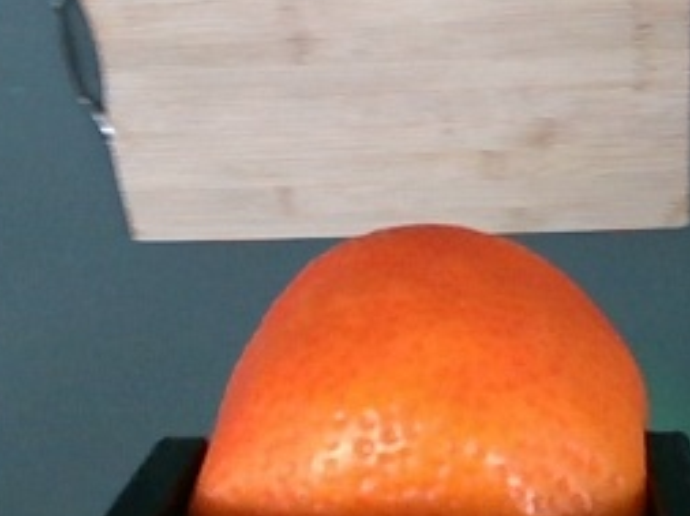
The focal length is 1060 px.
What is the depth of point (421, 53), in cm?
57.4
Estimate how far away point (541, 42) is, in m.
0.567
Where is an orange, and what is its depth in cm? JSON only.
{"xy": [421, 492], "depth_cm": 12.8}
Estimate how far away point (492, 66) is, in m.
0.575
